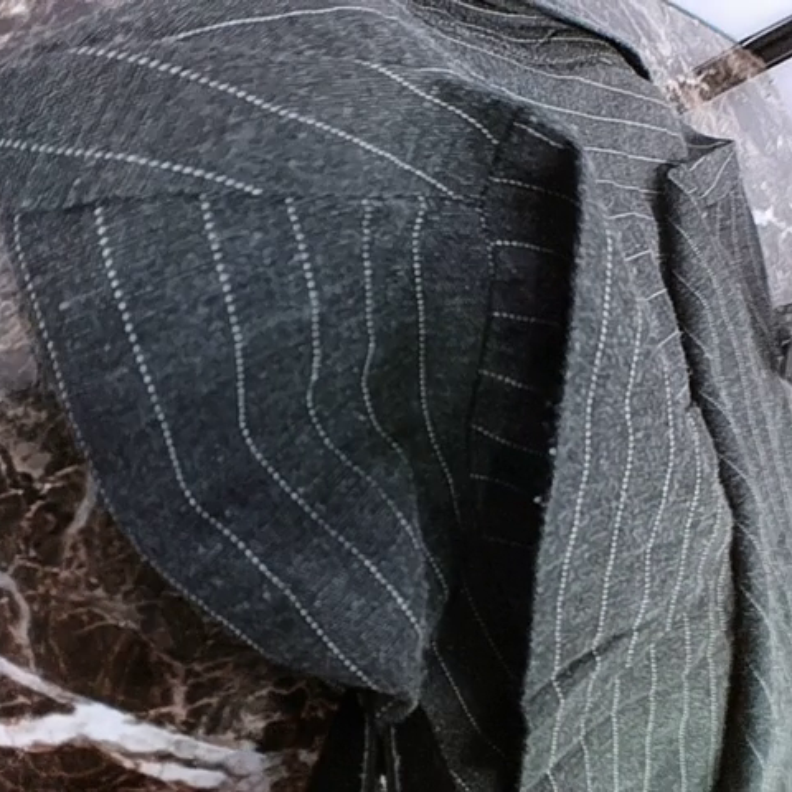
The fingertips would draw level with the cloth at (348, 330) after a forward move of 0.03 m.
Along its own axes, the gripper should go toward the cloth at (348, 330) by 0.01 m to the left and 0.06 m up.
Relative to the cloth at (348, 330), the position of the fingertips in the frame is lower.
